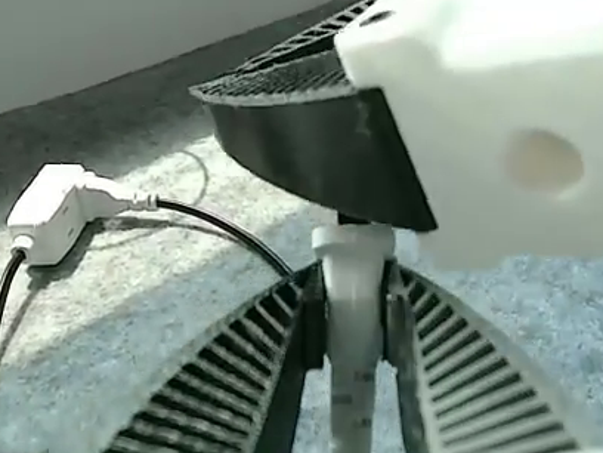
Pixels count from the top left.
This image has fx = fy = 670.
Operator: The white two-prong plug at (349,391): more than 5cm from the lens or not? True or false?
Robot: True.
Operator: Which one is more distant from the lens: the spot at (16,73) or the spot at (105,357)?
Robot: spot at (16,73)
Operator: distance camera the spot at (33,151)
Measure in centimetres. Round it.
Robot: 42
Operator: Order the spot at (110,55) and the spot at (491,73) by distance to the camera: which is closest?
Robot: spot at (491,73)
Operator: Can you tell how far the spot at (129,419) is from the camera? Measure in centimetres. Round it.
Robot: 9
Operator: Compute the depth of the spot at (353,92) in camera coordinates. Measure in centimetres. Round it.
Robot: 9
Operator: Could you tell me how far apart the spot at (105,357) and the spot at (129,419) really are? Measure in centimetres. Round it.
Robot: 20
